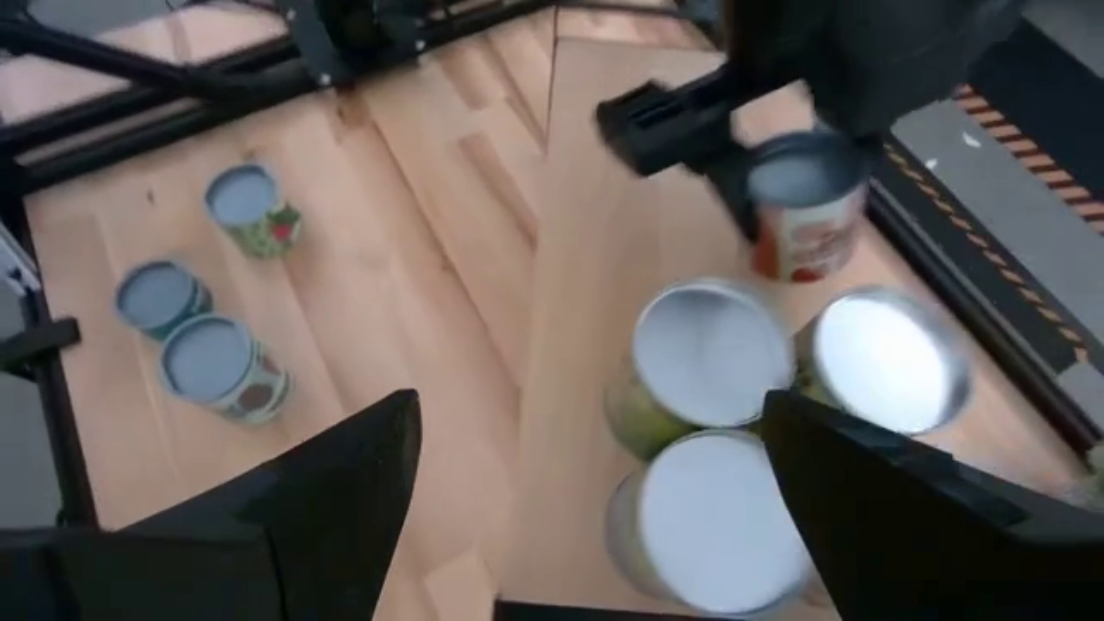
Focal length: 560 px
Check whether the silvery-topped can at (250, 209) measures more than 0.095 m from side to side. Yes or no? No
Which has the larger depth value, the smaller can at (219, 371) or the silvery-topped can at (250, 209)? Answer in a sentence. Comparing the silvery-topped can at (250, 209) and the smaller can at (219, 371), the more distant object is the silvery-topped can.
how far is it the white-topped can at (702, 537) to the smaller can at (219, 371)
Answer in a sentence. Measured in 3D, the distance from the white-topped can at (702, 537) to the smaller can at (219, 371) is 0.350 m.
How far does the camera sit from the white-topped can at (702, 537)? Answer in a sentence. Relative to the camera, the white-topped can at (702, 537) sits at a depth of 0.210 m.
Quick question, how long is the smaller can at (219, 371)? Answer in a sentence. Taking its longest dimension, the smaller can at (219, 371) measures about 0.096 m.
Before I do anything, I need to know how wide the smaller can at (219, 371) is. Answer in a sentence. The true width of the smaller can at (219, 371) is 0.061 m.
